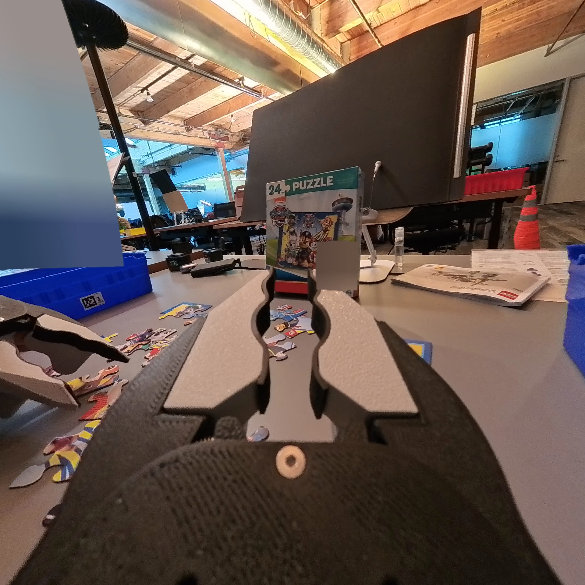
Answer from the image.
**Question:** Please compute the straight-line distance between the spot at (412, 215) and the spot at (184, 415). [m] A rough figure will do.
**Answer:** About 2.09 m, straight-line.

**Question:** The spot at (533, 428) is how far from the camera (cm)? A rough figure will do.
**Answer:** About 18 cm.

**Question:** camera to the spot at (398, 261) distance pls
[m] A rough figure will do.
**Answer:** It's roughly 0.57 m from the lens.

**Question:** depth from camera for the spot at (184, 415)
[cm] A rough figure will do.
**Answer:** That's 6 cm.

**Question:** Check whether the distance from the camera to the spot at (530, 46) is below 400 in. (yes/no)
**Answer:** Yes

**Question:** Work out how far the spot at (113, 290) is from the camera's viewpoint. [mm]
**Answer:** I'd say 572 mm.

